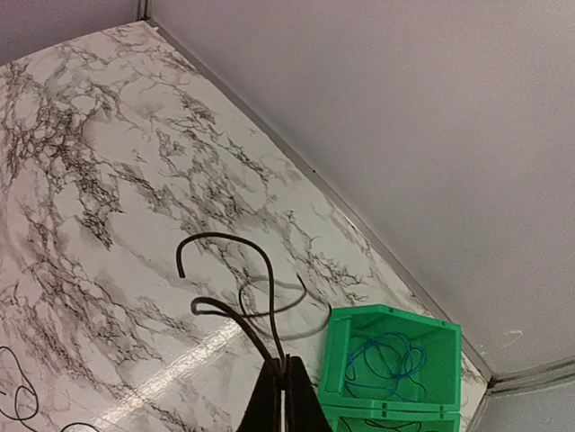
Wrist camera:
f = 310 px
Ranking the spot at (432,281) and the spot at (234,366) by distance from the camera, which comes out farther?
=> The spot at (432,281)
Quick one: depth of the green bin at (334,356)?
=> 0.330m
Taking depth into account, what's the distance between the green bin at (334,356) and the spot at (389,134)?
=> 0.297m
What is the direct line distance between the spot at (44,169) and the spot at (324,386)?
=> 0.480m
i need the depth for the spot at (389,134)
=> 0.402m
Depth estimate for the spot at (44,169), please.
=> 0.365m
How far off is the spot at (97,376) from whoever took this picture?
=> 0.266m
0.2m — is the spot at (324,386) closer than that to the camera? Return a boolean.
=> False
